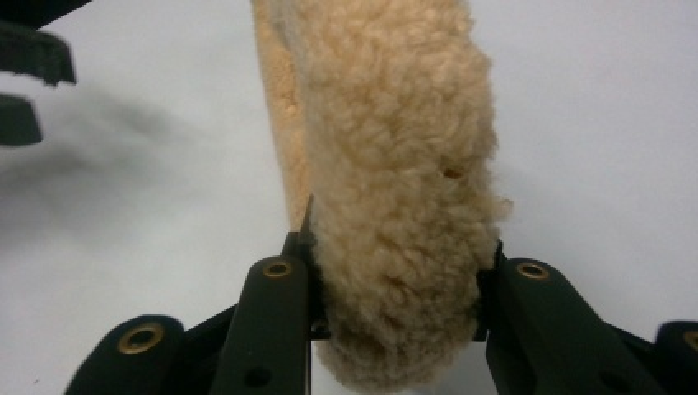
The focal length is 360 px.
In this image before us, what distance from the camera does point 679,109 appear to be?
198 mm

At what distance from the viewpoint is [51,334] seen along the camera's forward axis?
0.17 m

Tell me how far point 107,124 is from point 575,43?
34.1cm

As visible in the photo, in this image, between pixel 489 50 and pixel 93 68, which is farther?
pixel 93 68

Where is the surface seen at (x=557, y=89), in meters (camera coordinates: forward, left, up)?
(0.221, -0.130, 0.067)

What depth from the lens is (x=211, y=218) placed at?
20.0 centimetres

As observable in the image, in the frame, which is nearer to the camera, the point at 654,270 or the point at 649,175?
the point at 654,270

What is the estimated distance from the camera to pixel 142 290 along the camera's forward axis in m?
0.18

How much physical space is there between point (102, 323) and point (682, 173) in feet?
0.96

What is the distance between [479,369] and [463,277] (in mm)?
78

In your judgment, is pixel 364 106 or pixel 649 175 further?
pixel 649 175

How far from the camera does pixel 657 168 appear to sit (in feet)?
0.58

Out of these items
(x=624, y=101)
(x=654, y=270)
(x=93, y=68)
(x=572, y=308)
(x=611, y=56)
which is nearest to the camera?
(x=572, y=308)

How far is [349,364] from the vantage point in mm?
80

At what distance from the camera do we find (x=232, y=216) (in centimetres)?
19.9

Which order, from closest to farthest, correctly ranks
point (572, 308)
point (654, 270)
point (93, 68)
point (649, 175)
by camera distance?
point (572, 308) → point (654, 270) → point (649, 175) → point (93, 68)

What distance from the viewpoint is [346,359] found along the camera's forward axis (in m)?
0.08

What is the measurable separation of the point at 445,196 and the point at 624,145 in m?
0.18

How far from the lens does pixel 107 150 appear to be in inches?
9.78

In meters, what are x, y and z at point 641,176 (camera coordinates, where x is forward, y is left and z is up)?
(0.177, -0.146, 0.010)

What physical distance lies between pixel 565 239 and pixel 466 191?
0.12m

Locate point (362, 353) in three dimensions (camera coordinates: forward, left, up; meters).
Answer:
(0.078, -0.003, -0.034)

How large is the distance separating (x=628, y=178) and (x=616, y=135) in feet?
0.10
